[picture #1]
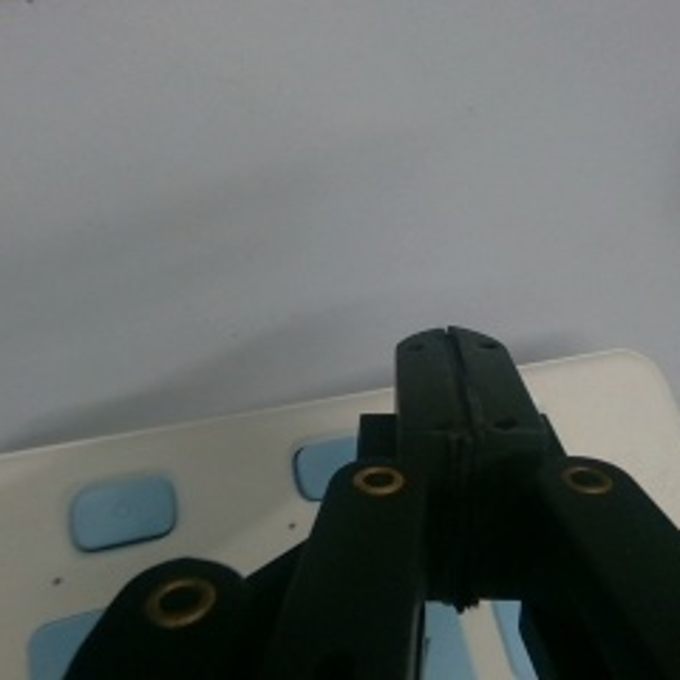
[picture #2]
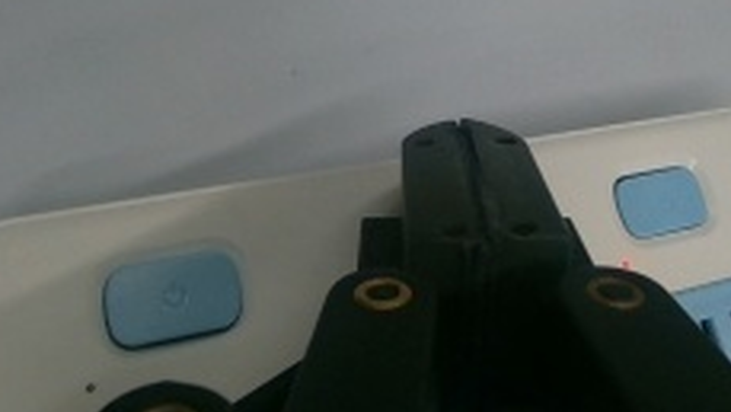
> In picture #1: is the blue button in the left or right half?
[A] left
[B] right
A
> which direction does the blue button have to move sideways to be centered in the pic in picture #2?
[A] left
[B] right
A
